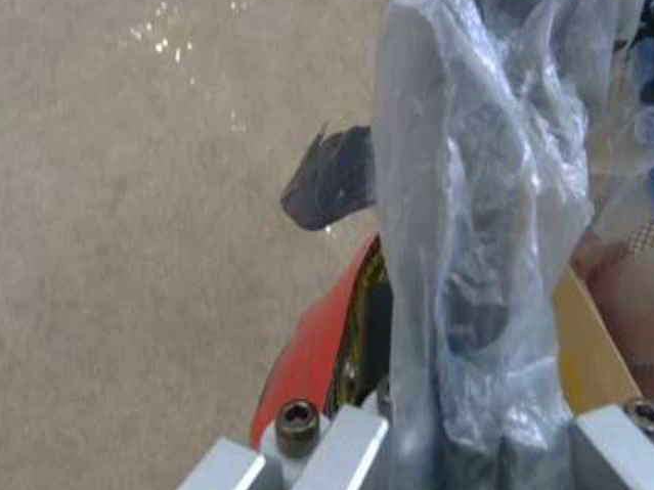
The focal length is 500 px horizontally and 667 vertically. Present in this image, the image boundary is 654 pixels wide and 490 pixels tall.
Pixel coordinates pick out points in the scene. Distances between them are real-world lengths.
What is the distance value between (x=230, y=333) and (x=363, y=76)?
377mm

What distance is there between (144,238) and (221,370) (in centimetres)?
13.0

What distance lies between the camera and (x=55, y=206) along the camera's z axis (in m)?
0.520

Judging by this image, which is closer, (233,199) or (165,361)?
(165,361)

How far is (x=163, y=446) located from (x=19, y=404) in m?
0.114

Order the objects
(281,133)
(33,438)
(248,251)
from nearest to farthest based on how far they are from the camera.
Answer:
1. (33,438)
2. (248,251)
3. (281,133)

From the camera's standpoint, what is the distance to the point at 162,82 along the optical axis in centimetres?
62.6

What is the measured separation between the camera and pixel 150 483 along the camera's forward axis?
44.3cm

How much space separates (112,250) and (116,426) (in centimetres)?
13.4

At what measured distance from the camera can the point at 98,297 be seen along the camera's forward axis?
49.6cm

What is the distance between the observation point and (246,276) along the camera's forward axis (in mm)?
554

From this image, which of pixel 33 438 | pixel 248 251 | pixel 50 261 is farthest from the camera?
pixel 248 251

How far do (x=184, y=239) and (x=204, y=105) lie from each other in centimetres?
14.7

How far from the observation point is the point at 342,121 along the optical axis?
0.699 m

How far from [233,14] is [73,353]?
406mm

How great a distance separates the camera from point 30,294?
478 mm

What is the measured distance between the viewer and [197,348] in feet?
1.657

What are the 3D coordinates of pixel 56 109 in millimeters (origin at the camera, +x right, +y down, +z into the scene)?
(-281, -106, 565)

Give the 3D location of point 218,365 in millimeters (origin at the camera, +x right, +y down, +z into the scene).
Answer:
(-105, 89, 505)

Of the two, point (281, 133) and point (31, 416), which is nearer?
point (31, 416)

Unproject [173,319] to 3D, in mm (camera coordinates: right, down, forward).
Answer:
(-148, 55, 509)

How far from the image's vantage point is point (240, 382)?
505mm

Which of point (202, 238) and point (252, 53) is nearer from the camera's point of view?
point (202, 238)
